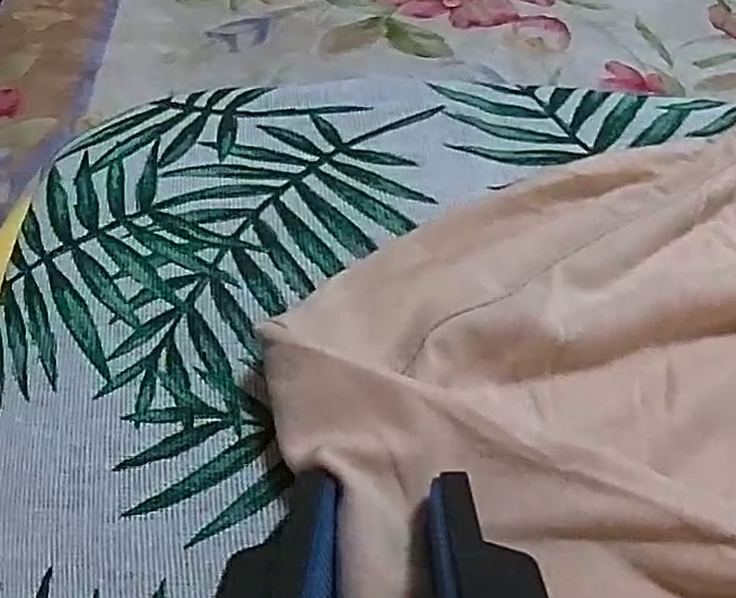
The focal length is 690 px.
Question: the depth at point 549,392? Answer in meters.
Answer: about 0.141 m

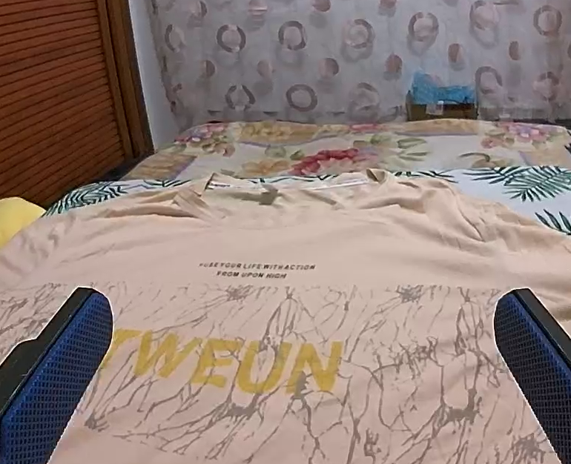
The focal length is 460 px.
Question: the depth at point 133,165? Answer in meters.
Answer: about 1.406 m

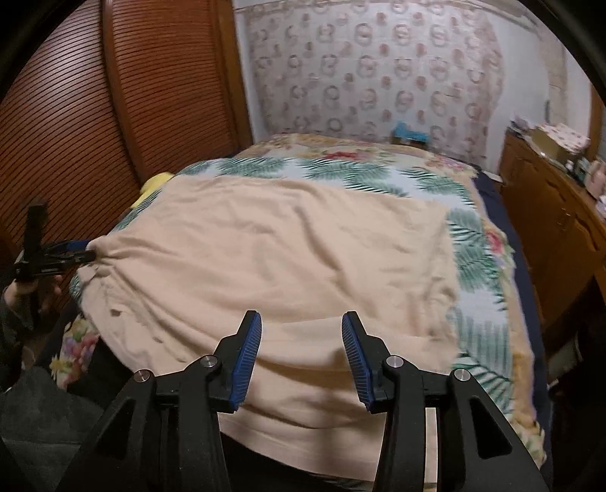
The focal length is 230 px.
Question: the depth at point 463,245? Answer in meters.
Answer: about 0.208 m

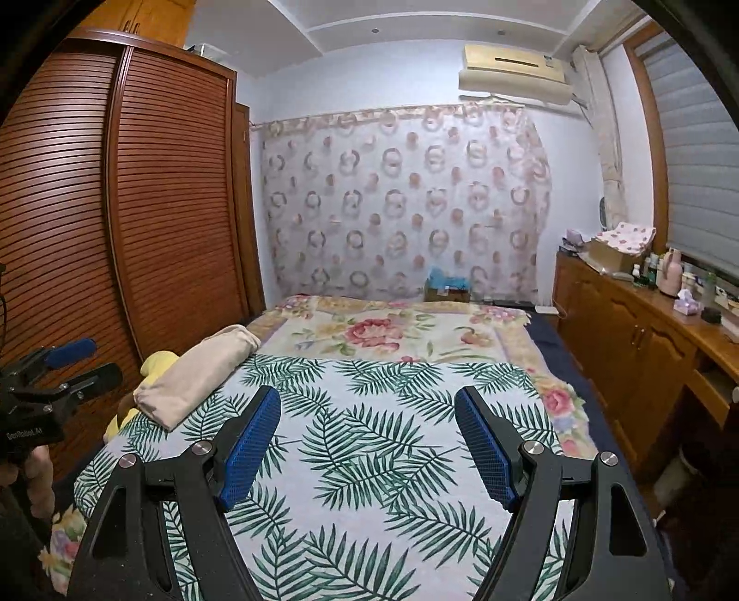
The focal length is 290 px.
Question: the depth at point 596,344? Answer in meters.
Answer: about 1.291 m

